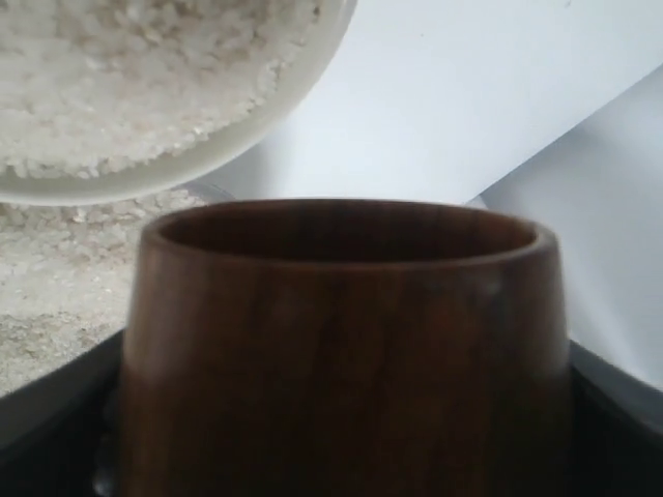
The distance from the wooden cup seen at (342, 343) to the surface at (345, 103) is 21.9 cm.
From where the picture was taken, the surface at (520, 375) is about 7.5 cm away.
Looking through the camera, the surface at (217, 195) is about 23.4 cm away.
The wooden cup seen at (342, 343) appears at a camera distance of 6.6 cm.
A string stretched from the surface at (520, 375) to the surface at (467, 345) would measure 1.2 cm.
